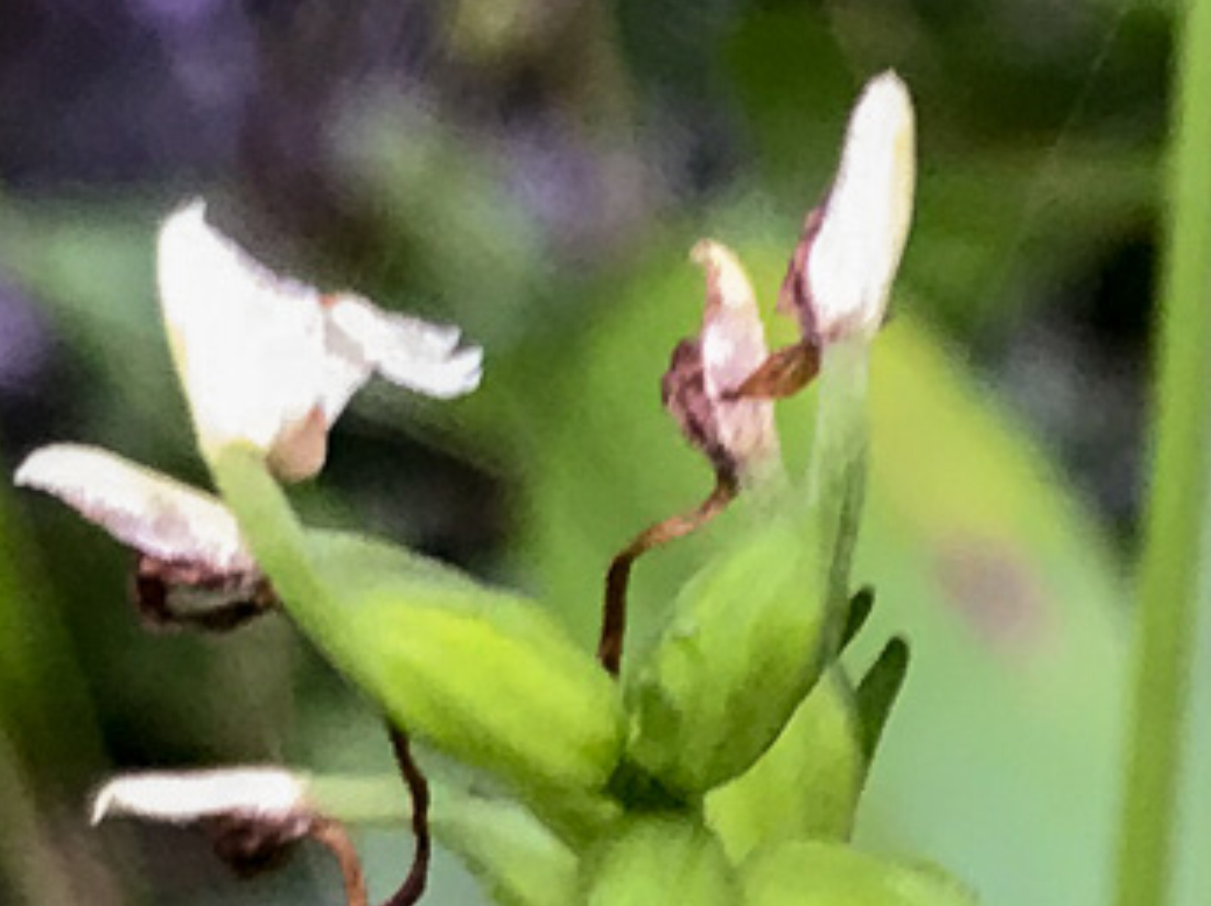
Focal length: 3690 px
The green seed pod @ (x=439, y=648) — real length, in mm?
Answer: roughly 14 mm
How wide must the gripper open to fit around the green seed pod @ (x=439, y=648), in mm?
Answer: roughly 5 mm
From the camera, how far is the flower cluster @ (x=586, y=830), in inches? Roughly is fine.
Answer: roughly 4 in
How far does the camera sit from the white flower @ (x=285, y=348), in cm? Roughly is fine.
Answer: roughly 11 cm
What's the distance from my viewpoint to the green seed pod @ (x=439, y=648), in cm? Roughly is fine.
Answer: roughly 10 cm
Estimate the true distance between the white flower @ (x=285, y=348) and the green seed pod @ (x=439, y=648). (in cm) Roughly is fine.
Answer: roughly 1 cm
